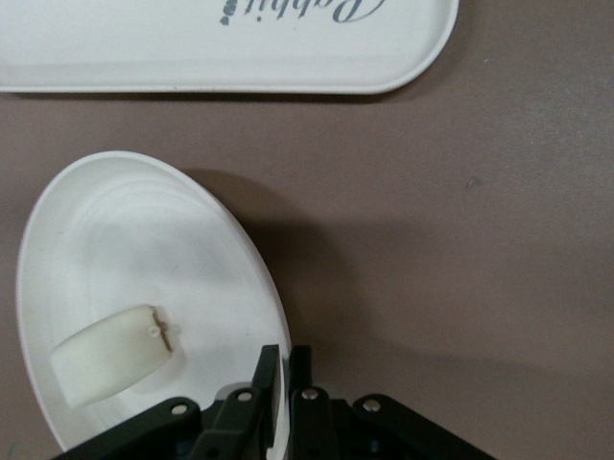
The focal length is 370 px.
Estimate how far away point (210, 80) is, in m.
0.20
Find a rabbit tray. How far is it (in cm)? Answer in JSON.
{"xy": [220, 43], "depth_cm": 19.4}
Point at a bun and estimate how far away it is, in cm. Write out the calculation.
Position in the image: (113, 350)
Edge pixels: (94, 323), (126, 388)
Size in pixels = √((126 - 94)² + (388 - 323)²) = 72 px
True size ≈ 3.7 cm
Distance from the camera = focal length · true size / size in pixels = 370 · 3.7 / 72 = 19.0 cm
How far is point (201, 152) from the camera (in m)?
0.21
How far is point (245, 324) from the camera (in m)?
0.19
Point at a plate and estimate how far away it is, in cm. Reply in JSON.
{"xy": [134, 259], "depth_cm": 21.0}
